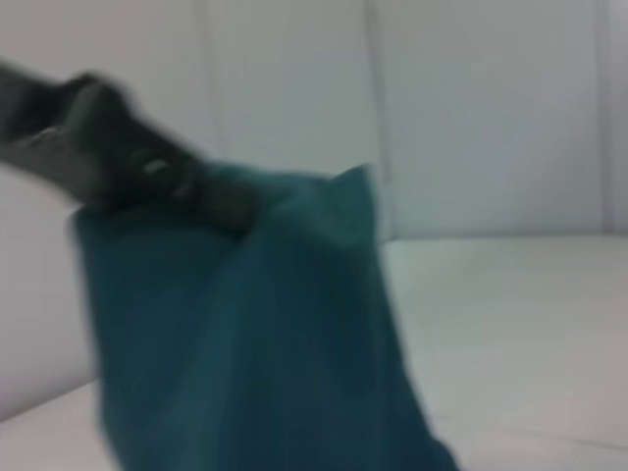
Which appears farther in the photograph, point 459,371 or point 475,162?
point 475,162

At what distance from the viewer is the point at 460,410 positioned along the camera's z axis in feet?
1.515

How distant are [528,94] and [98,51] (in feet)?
2.090

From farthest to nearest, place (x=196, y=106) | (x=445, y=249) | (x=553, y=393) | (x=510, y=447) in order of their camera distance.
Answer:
(x=445, y=249) → (x=196, y=106) → (x=553, y=393) → (x=510, y=447)

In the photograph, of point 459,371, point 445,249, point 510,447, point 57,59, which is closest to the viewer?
point 510,447

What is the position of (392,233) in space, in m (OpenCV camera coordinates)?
(0.142, -0.009, 1.171)

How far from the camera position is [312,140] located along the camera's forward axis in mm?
1007

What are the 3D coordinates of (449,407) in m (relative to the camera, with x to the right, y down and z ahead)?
(0.102, 0.134, 0.471)

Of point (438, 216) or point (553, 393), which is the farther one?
point (438, 216)

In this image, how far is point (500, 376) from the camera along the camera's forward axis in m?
0.510

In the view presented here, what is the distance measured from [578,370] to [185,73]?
0.604 m

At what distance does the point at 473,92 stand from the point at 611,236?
31.9cm

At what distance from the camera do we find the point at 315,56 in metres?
1.001

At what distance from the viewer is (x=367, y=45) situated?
1105mm

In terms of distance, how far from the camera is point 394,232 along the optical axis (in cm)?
116.6

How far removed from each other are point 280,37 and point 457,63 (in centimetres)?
30.4

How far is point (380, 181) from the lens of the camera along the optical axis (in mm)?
1156

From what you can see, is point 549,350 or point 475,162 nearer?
point 549,350

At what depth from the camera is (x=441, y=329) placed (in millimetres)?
649

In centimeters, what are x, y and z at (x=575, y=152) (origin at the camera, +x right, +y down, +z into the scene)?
(39.3, -13.1, 92.2)

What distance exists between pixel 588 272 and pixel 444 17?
0.498 metres

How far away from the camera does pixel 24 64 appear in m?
0.652

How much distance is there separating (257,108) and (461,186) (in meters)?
0.391
